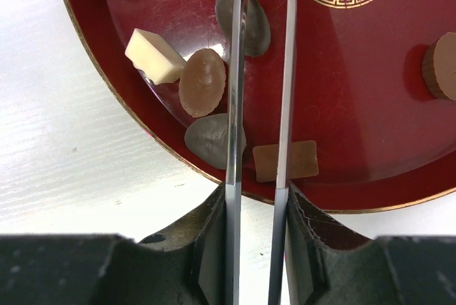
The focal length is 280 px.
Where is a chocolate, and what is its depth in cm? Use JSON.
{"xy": [451, 66], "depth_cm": 15.0}
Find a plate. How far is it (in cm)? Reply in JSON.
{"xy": [410, 145], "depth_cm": 17.2}
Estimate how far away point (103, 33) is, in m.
0.150
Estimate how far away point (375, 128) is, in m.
0.171
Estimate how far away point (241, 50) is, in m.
0.115
